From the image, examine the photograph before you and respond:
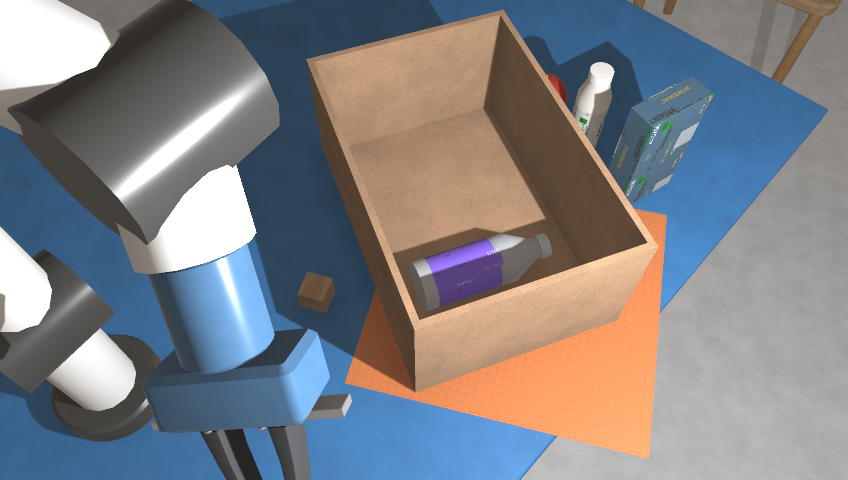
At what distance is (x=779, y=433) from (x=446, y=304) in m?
0.977

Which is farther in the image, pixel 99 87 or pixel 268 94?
pixel 268 94

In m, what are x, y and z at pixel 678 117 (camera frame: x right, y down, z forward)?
(0.293, -0.141, 0.779)

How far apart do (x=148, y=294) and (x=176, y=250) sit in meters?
0.549

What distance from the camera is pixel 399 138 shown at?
96.8 cm

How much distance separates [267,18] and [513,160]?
484mm

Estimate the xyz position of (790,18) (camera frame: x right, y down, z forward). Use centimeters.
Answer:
(113.7, -68.7, 209.8)

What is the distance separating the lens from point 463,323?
656mm

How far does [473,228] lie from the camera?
88.6 centimetres

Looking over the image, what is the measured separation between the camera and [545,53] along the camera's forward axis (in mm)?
1066

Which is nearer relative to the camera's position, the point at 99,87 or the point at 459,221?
the point at 99,87

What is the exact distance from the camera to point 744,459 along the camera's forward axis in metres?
1.381

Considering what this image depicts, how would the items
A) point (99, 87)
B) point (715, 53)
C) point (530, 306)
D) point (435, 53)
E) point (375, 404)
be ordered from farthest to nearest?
point (715, 53) → point (435, 53) → point (375, 404) → point (530, 306) → point (99, 87)

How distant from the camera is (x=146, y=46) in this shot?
12.48 inches

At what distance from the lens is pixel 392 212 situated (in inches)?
35.41

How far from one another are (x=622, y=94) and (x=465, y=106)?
244mm

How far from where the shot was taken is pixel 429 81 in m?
0.912
